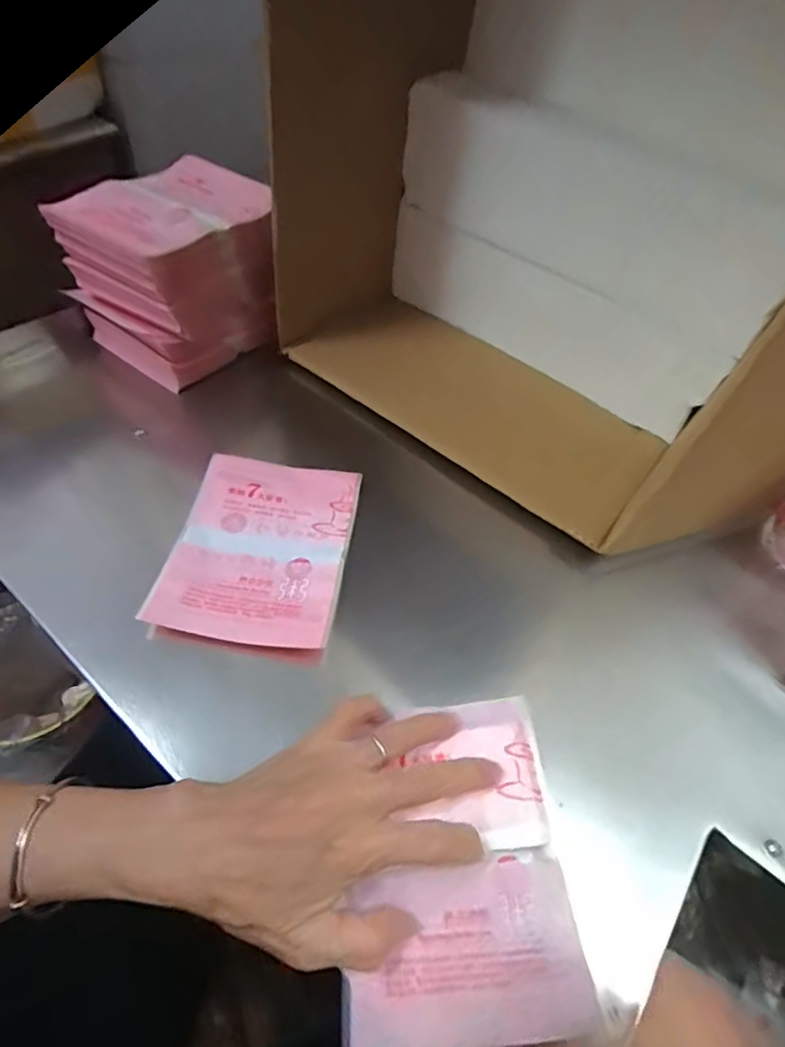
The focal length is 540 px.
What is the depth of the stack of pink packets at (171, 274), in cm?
51.2
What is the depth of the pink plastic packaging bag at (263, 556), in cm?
40.6
